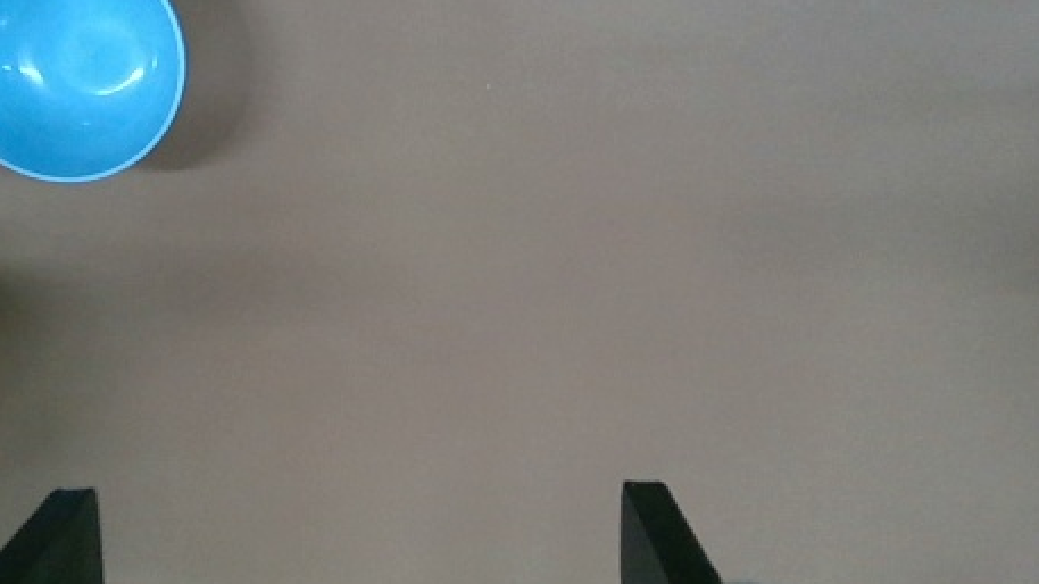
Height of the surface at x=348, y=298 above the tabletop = 0.0 centimeters
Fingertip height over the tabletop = 37.6 centimeters
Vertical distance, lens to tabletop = 52.1 centimeters
